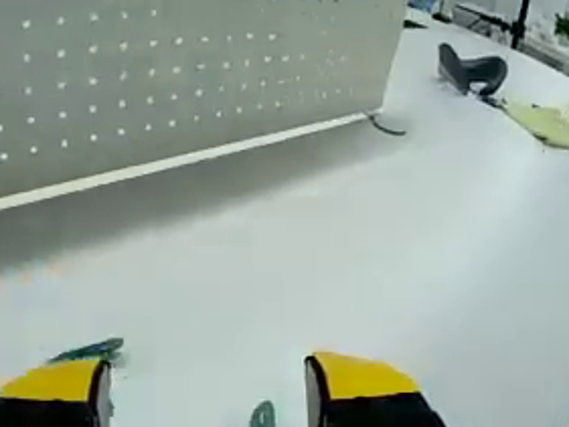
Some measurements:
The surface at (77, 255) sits 28.2 cm from the camera.
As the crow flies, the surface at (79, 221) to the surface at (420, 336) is 27.3 cm.
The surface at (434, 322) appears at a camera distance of 30.5 cm.
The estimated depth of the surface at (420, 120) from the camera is 63.5 cm.
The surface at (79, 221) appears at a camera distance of 31.0 cm.
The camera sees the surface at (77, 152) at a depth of 31.9 cm.
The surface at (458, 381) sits 26.4 cm from the camera.
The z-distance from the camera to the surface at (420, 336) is 29.3 cm.
